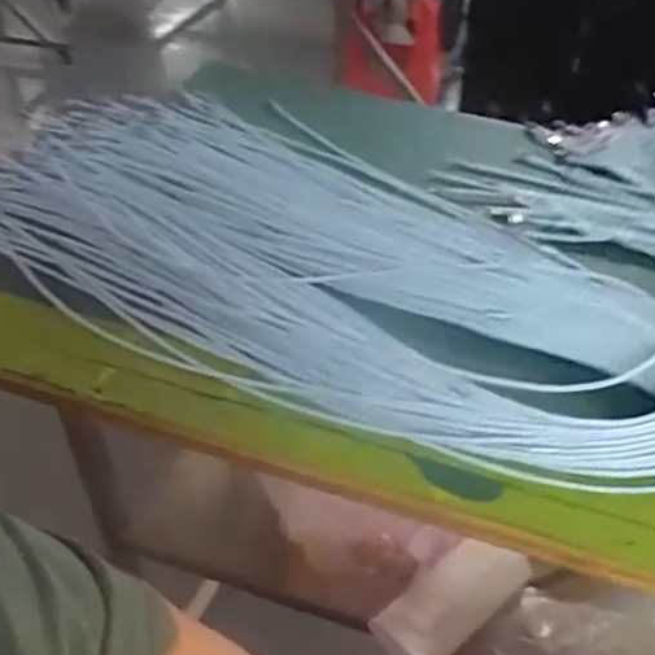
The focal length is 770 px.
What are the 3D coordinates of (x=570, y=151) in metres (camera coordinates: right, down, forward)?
(0.279, -0.204, 0.878)

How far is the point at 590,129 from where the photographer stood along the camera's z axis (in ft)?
2.968

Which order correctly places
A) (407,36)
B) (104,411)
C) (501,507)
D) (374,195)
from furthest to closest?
(407,36)
(374,195)
(104,411)
(501,507)

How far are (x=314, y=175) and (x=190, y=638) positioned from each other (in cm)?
51.4

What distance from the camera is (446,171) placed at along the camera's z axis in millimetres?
842

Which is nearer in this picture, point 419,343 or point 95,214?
point 419,343

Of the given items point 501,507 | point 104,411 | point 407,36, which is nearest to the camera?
point 501,507

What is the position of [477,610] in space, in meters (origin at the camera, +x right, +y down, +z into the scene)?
(0.158, 0.298, 0.792)

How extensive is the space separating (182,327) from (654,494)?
1.250ft

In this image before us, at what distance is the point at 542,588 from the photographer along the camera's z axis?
828 millimetres

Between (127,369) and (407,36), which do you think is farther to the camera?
(407,36)

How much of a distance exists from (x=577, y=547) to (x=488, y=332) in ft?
0.669

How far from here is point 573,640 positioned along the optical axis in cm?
77.4

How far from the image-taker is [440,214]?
765 millimetres

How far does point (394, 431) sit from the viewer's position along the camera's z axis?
1.802ft

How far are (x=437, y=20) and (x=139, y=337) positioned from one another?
2.124m

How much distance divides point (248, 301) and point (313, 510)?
13.11 inches

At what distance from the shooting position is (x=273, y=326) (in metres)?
0.617

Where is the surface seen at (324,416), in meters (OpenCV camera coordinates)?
(-0.002, 0.065, 0.566)

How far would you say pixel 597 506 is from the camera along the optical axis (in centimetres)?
50.9

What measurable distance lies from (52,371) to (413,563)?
448 mm

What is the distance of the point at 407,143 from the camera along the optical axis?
3.179ft

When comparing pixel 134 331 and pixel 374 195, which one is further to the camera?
pixel 374 195
